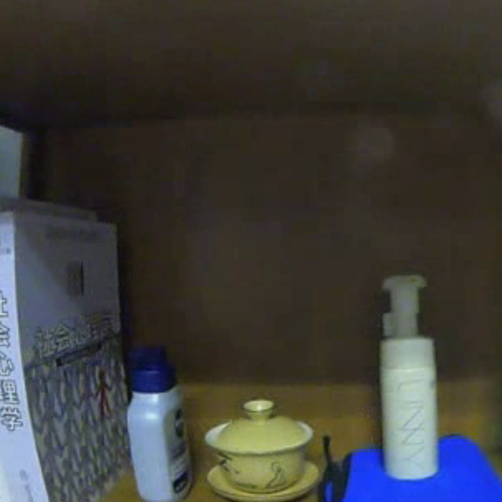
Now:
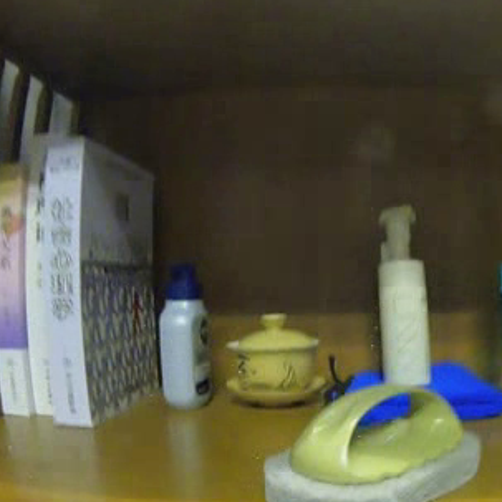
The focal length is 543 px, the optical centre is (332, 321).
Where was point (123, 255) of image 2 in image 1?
[81, 336]
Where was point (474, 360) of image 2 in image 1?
[485, 432]
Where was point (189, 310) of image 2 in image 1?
[161, 404]
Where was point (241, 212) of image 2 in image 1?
[222, 267]
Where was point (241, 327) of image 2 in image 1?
[223, 403]
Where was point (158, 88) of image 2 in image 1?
[123, 118]
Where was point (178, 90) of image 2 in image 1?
[146, 119]
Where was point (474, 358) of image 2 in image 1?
[485, 430]
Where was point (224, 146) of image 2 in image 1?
[201, 187]
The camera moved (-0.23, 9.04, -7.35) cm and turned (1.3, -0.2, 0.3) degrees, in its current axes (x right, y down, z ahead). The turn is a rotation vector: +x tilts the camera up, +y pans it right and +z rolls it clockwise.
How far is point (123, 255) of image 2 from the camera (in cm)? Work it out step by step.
In image 1: (81, 336)
Lens distortion: too large to triangulate
Depth by eye ≈ 47.2 cm
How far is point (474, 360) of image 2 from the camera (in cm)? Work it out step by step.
In image 1: (485, 432)
Lens distortion: too large to triangulate
Depth by eye ≈ 59.4 cm
